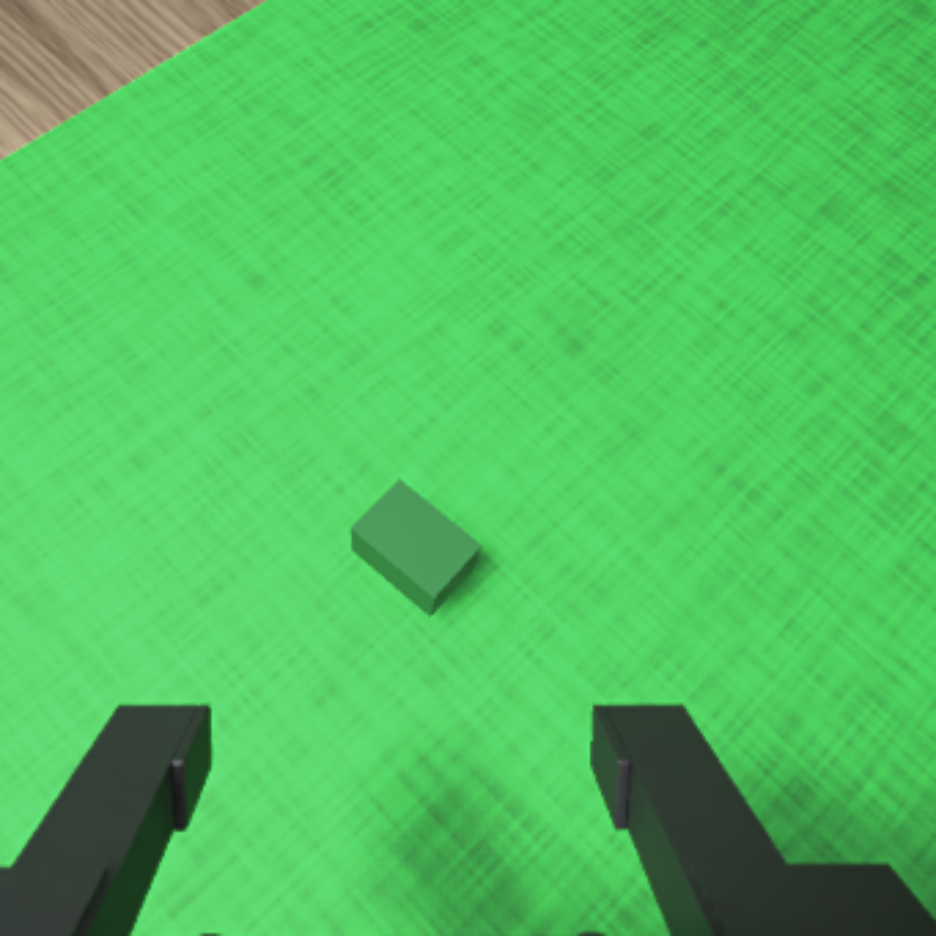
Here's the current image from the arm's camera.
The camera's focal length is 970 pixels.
Prompt: What is the full left/right, up/down, forward/back move of the jaws toward point 726,745 (millimetres)? A rough figure will do. Number only. Use signs: + is left and up and forward.
Response: (-89, -54, 100)

Prompt: Along the direction of approach, how far does the block lie ahead of the tips (millimetres)? A rough figure will do. Number only.
Response: 113

Prompt: The block, left or right of the fingertips, and how much (millimetres)? A rough figure will do. Number only. Positive means left.
Response: -4

